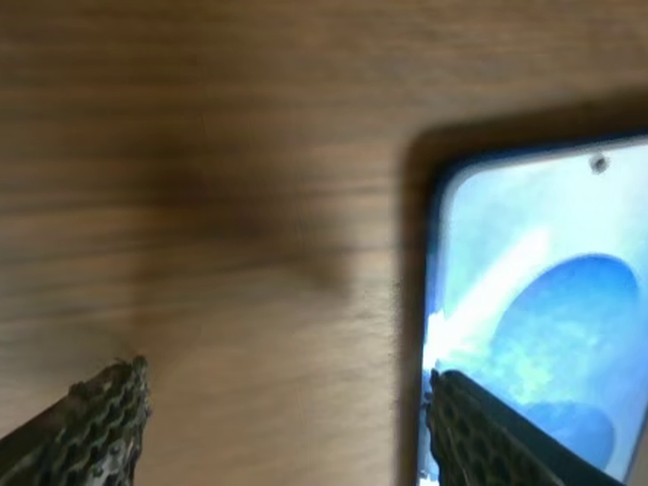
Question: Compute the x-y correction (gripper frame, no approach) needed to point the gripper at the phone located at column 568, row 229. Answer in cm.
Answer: right: 6.0 centimetres and up: 2.6 centimetres

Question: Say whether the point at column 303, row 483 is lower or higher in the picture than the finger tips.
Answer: lower

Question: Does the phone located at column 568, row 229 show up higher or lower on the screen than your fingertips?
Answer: higher

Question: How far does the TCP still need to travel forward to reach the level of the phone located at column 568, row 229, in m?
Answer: 0.021 metres

